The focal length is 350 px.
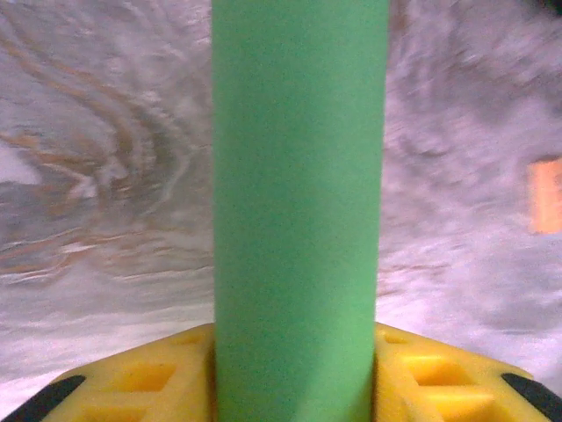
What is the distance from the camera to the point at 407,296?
0.222 m

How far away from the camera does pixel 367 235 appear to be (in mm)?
66

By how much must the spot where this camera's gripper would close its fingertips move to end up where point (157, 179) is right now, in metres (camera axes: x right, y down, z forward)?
(-0.053, -0.048, 0.046)

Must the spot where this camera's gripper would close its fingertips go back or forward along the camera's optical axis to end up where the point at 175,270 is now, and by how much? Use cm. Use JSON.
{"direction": "forward", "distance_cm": 5.5}

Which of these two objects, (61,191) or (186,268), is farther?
(186,268)

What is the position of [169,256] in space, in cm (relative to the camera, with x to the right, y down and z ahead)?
(-4.9, 1.9, 14.5)

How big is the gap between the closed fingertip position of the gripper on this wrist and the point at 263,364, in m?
0.030

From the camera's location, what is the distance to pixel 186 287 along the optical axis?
0.151 metres

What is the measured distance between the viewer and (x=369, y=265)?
0.221 feet

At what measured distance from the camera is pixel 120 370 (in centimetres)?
6.7

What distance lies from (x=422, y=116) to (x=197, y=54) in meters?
0.136

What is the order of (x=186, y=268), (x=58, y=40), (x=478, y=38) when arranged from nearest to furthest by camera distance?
1. (x=58, y=40)
2. (x=186, y=268)
3. (x=478, y=38)

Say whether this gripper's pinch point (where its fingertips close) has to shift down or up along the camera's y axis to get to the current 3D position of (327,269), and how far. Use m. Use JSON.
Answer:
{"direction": "up", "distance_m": 0.025}

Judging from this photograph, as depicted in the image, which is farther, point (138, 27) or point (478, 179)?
point (478, 179)

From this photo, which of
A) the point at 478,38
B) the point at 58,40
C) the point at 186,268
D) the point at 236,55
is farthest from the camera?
the point at 478,38

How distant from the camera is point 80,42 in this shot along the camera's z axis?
0.120 metres

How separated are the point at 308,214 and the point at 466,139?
211 mm

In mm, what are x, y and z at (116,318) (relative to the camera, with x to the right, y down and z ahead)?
(-68, 43, 139)

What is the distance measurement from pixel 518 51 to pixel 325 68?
26.2 cm

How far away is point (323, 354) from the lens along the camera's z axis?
0.210 feet

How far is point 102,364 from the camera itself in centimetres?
6.9

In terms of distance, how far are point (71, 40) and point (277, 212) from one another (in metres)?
0.111

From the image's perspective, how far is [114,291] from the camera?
0.449 ft

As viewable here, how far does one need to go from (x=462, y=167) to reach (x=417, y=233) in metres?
0.057

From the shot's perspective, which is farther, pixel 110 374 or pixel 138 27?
pixel 138 27

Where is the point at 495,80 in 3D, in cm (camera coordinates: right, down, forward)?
(14.5, -9.1, 23.6)

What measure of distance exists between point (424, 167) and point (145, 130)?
0.530ft
